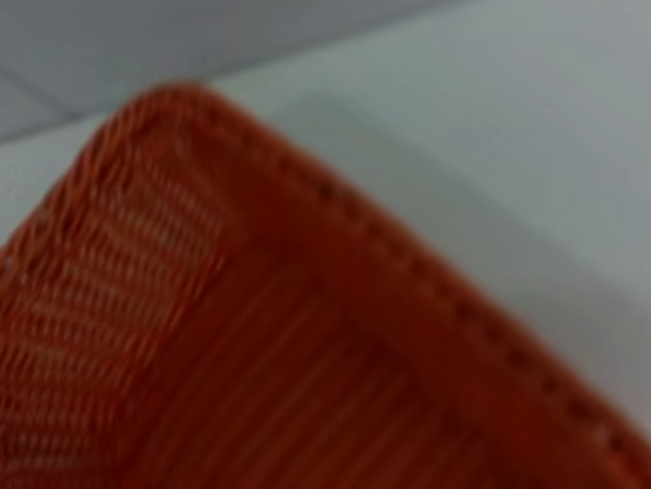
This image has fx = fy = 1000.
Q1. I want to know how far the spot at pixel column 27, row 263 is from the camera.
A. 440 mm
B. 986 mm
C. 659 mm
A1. A

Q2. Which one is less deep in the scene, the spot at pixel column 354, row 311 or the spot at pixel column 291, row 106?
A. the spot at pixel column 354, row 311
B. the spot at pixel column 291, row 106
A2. A

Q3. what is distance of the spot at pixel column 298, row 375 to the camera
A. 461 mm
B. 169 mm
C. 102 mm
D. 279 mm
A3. A

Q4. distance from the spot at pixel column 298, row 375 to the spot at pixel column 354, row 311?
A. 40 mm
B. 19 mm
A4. A

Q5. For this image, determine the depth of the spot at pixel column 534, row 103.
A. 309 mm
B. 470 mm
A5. B

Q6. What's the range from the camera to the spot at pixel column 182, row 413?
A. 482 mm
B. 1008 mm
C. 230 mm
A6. A

